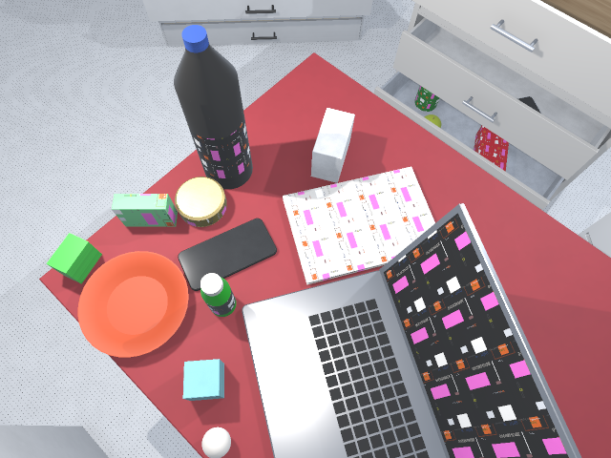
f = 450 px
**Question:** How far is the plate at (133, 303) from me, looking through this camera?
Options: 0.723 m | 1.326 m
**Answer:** 0.723 m

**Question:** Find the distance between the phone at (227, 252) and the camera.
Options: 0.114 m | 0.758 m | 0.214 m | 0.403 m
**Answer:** 0.758 m

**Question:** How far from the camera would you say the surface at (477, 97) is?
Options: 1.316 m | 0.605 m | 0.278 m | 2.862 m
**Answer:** 1.316 m

